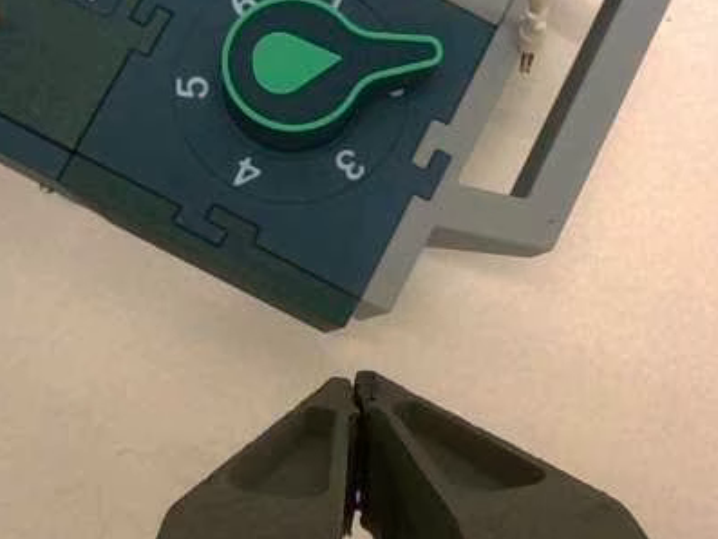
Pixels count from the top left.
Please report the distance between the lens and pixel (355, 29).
It's 22.4 cm away.
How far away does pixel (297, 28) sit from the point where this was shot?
22.3 cm.
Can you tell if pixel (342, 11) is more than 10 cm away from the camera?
Yes.
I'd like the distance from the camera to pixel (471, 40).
That's 24.6 cm.
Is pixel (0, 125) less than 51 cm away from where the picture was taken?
Yes.
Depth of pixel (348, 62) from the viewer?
Approximately 22.6 cm.
